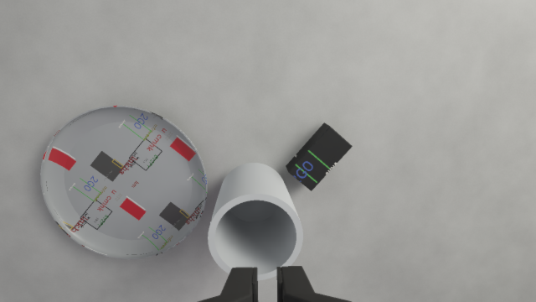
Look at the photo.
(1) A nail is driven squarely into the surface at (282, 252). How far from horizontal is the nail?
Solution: 0°
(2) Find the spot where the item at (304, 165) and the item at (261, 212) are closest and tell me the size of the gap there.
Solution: 1 cm
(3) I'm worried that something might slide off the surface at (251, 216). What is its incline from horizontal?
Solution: 1°
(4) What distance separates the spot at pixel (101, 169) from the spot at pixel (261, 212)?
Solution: 14 cm
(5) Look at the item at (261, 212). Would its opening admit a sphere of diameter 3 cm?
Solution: yes
